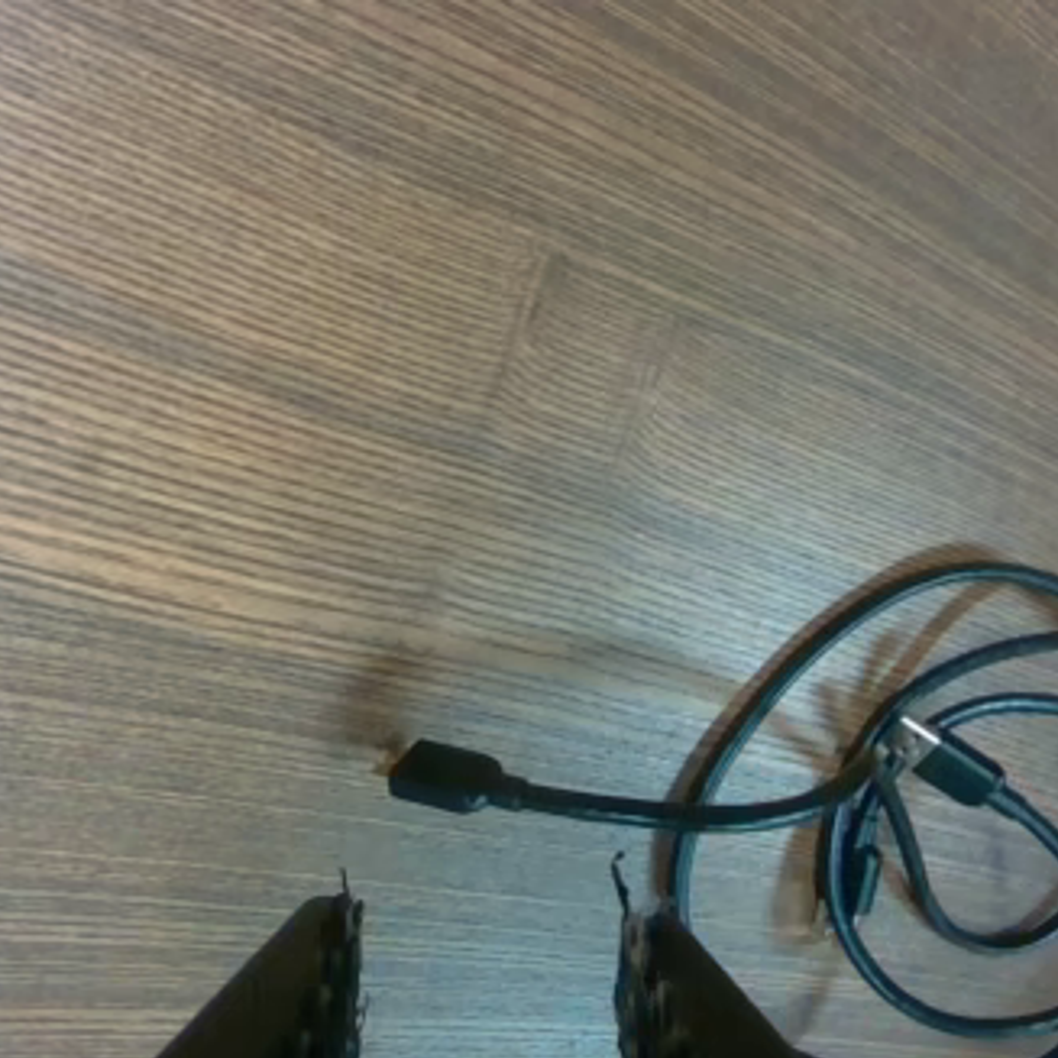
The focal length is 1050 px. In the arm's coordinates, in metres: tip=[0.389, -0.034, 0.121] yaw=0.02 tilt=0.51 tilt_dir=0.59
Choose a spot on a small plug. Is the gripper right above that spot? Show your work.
Small plug: pixel (448, 778)
Going straight down, the gripper lands at: (216, 634)
Offset right in the picture: about 0.048 m
Offset up in the picture: about -0.036 m
Picture right, in the arm's axes = (cos(yaw), sin(yaw)) = (cos(0.02), sin(0.02)) = (1.000, 0.020)
Picture up, in the arm's axes = (-sin(yaw), cos(yaw)) = (-0.020, 1.000)
Move = offset right * picture right + offset up * picture up = 0.048 * (1.000, 0.020) + (-0.036) * (-0.020, 1.000) = (0.049, -0.035) m
Goal = tip + move = (0.389, -0.034) + (0.049, -0.035) = (0.438, -0.069) m
Length of the move = sqrt(0.049^2 + (-0.035)^2) = 0.060 m
Lined up (within 0.02 m)? 0.060 >= 0.02, so no
